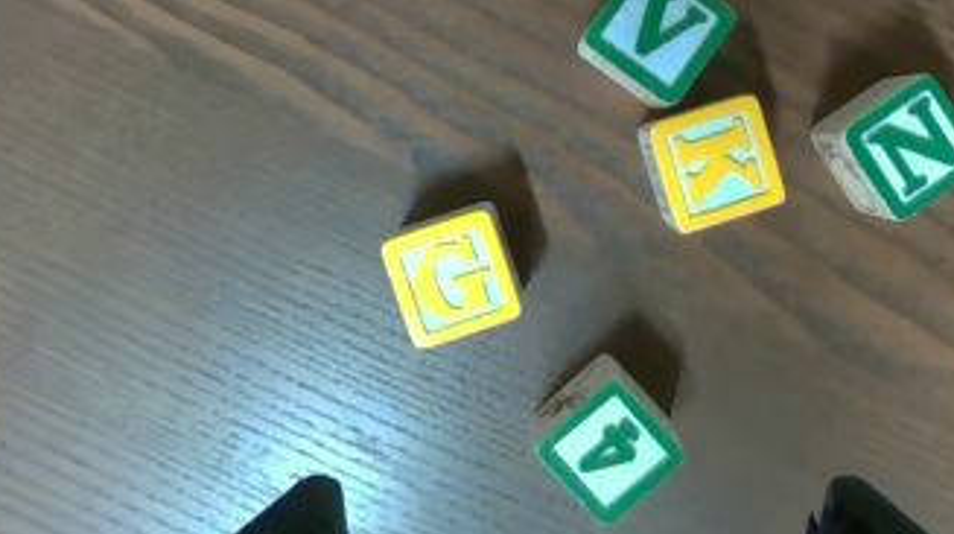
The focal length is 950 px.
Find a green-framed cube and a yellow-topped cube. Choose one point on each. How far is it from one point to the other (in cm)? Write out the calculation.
Green-framed cube: pixel (660, 30), depth ≈ 24.6 cm
Yellow-topped cube: pixel (444, 258), depth ≈ 24.8 cm
Offset in the image plane ≈ 8.1 cm
Depth offset = 24.8 − 24.6 = 0.2 cm
Distance = √(offset in the image plane² + depth offset²) = √(8.1² + 0.2²) = 8.1 cm
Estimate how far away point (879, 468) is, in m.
0.289
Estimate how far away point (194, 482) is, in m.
0.279
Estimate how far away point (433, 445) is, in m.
0.282
